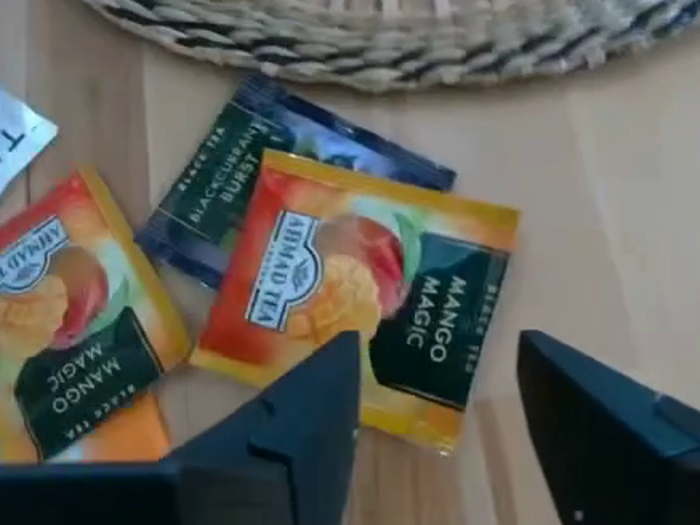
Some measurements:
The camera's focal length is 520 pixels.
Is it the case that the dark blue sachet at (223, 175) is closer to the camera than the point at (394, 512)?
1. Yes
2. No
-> 2
